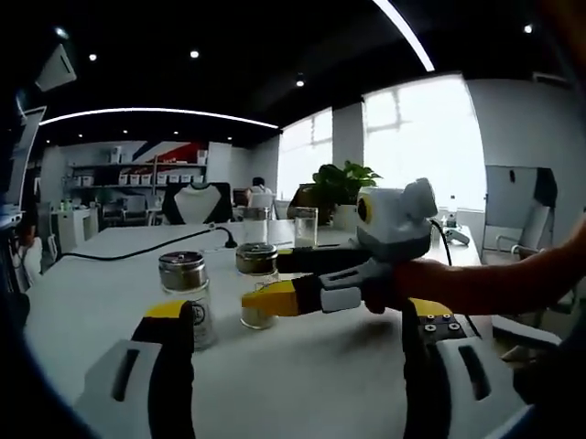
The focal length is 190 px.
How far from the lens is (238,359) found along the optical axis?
0.13 m

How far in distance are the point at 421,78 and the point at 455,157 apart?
1.19 meters

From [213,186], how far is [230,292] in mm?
1047

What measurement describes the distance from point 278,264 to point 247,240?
0.593ft

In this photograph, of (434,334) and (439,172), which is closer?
(434,334)

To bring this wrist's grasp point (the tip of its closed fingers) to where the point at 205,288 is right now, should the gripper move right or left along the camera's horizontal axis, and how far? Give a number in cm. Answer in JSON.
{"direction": "left", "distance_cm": 7.8}

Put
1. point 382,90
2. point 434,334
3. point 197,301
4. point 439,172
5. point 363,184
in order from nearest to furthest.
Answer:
point 434,334 < point 197,301 < point 363,184 < point 439,172 < point 382,90

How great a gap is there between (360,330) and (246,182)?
550.5 cm

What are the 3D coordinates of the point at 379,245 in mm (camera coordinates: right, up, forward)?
(70, -24, 157)

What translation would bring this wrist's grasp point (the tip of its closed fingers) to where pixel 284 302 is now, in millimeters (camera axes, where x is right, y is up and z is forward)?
(-9, -16, 18)

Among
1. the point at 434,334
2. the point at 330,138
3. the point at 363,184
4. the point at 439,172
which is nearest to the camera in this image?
the point at 434,334

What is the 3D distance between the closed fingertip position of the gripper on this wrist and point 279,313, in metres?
0.03

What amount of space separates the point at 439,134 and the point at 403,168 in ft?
2.27

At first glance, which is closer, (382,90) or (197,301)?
(197,301)

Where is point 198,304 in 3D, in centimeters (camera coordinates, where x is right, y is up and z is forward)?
(-8.3, -7.1, 13.2)

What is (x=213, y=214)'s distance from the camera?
109.3cm

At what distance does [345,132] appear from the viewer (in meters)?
2.85

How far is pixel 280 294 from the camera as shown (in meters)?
0.14

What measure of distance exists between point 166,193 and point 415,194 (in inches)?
50.84

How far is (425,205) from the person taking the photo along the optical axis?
14.0cm

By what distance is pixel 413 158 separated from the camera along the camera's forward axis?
2062 millimetres

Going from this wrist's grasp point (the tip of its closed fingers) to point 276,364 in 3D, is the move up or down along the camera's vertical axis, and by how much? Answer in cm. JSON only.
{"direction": "down", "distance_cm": 7.6}

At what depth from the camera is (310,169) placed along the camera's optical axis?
3.60 metres

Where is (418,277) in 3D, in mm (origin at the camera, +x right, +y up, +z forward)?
(111, -55, 147)

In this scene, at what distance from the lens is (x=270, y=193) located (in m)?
2.82

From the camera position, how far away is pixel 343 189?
947mm

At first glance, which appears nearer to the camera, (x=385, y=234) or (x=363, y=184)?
(x=385, y=234)
